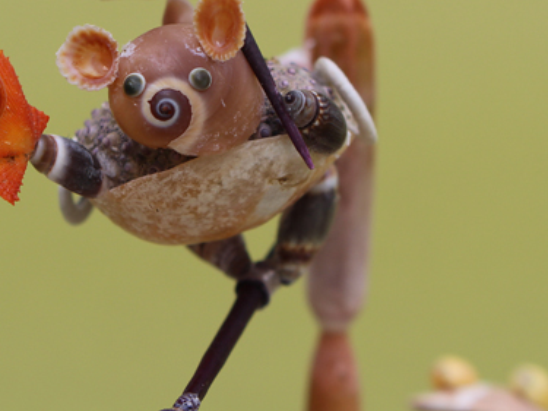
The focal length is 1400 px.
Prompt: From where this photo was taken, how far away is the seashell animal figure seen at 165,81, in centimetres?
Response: 20.6

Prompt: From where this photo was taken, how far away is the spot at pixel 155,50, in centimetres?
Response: 20.9

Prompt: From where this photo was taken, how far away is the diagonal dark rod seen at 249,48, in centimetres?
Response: 21.3

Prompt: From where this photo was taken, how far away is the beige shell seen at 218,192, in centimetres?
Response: 21.5

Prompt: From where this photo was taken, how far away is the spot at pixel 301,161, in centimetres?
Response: 21.8

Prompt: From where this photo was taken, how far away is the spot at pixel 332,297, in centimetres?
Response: 29.7

